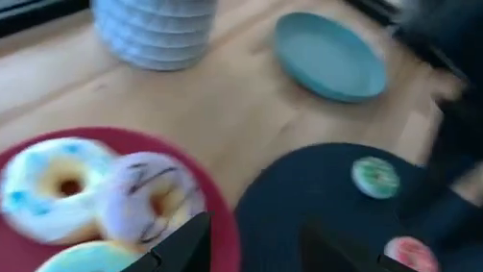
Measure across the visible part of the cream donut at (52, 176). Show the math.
True size ≈ 7.7 cm
Edge pixels: (39, 241), (64, 138)
Size in pixels = √((64 - 39)² + (241 - 138)²) = 106 px
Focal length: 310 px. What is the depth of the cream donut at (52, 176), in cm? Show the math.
Depth = focal length × true size / size in pixels = 310 × 7.7 / 106 = 22.5 cm
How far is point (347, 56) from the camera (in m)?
0.502
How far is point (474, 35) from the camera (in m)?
0.131
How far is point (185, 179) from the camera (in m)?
0.245
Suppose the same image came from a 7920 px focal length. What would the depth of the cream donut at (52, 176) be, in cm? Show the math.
Depth = focal length × true size / size in pixels = 7920 × 7.7 / 106 = 575.3 cm
